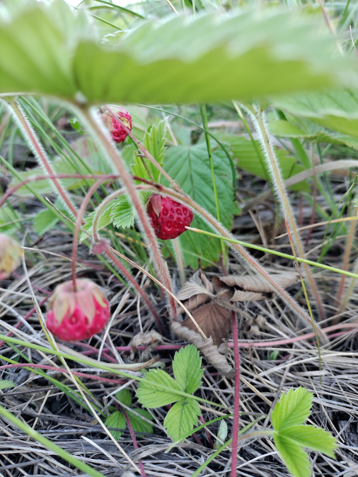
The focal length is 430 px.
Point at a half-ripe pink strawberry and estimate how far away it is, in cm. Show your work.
Location: (77, 311)
Edge pixels: (53, 334), (99, 289)
Size in pixels = √((99 - 53)² + (334 - 289)²) = 64 px
Real size ≈ 1.3 cm
Depth = focal length × real size / size in pixels = 430 × 1.3 / 64 = 8.7 cm
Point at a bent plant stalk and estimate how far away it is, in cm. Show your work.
Location: (283, 196)
Edge pixels: (246, 107), (324, 318)
Size in pixels = √((324 - 246)² + (318 - 107)²) = 225 px
Real size ≈ 5.9 cm
Depth = focal length × real size / size in pixels = 430 × 5.9 / 225 = 11.3 cm
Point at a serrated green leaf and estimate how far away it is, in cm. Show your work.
Location: (202, 194)
Edge pixels: (198, 143), (208, 260)
Size in pixels = √((208 - 198)² + (260 - 143)²) = 117 px
Real size ≈ 4.1 cm
Depth = focal length × real size / size in pixels = 430 × 4.1 / 117 = 15.1 cm
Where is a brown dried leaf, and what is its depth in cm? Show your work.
Location: (257, 281)
Edge pixels: (216, 282), (296, 280)
Size in pixels = √((296 - 216)² + (282 - 280)²) = 80 px
Real size ≈ 2.3 cm
Depth = focal length × real size / size in pixels = 430 × 2.3 / 80 = 12.4 cm
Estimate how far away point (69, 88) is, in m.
0.068
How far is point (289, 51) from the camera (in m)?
0.058
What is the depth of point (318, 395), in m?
0.114
